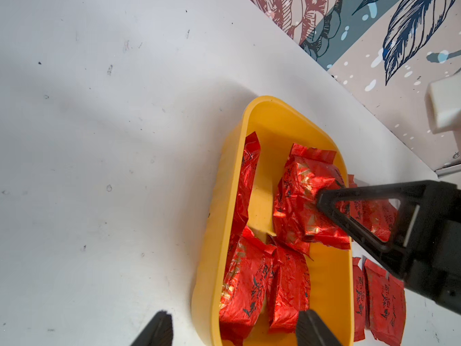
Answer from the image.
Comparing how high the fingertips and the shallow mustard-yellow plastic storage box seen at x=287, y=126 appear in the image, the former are lower.
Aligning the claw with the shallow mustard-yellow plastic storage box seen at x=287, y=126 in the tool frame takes 60 millimeters to the right and 25 millimeters up.
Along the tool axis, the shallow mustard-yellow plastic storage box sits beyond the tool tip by 216 millimeters.
